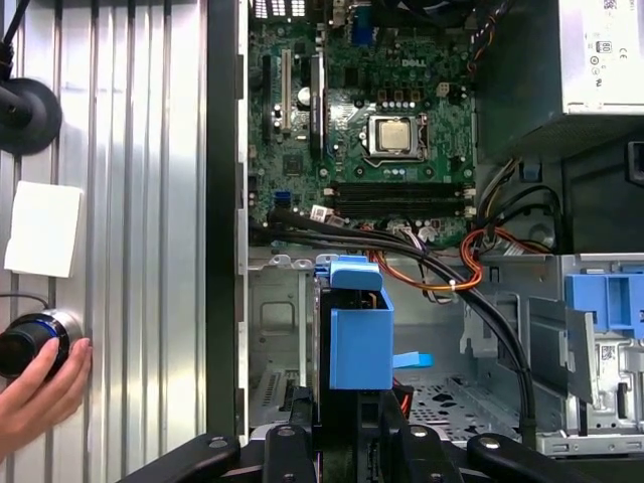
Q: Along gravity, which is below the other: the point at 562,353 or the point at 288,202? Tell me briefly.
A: It's the point at 288,202.
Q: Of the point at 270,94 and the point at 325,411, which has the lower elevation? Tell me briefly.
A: The point at 270,94 is lower.
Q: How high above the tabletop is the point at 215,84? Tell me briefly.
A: It's 17.2 centimeters up.
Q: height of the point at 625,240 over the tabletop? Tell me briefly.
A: It's 8.7 centimeters up.
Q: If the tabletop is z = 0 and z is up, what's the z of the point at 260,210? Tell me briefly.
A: It's 1.5 centimeters up.
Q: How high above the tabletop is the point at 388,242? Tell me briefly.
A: Its height is 7.8 centimeters.
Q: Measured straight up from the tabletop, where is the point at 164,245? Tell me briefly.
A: It's 0.0 centimeters up.
